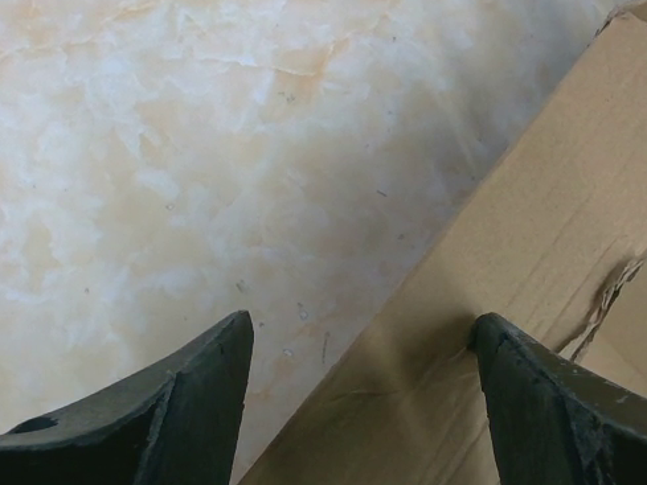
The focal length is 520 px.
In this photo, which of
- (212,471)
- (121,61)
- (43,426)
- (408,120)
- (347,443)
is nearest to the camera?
(43,426)

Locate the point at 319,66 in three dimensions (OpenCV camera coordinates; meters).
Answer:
(-0.002, -0.114, 0.340)

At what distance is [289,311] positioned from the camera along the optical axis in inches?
12.15

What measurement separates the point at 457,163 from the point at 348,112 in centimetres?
8.0

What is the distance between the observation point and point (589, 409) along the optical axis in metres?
0.076

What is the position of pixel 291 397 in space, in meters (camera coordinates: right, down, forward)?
(-0.018, 0.090, 0.300)

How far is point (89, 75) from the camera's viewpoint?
31.3cm

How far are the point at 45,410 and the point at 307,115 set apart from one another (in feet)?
0.731

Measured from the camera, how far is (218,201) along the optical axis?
0.313m

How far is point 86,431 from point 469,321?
4.22 inches

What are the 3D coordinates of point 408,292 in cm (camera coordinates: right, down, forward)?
(2.5, 1.5, 14.9)

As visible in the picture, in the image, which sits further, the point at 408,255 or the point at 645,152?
the point at 408,255

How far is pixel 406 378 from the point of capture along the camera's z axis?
146 mm

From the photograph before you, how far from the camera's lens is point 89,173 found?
0.303 m

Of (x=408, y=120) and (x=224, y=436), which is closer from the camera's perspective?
(x=224, y=436)

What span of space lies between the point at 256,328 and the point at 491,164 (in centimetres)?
19.3

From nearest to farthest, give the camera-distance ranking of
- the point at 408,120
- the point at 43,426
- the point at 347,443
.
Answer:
1. the point at 43,426
2. the point at 347,443
3. the point at 408,120

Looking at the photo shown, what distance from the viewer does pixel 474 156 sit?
349 mm

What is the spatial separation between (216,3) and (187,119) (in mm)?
80

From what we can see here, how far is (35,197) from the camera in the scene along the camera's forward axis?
0.971ft

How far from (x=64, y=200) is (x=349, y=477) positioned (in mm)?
235

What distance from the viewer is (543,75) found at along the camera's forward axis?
372 millimetres
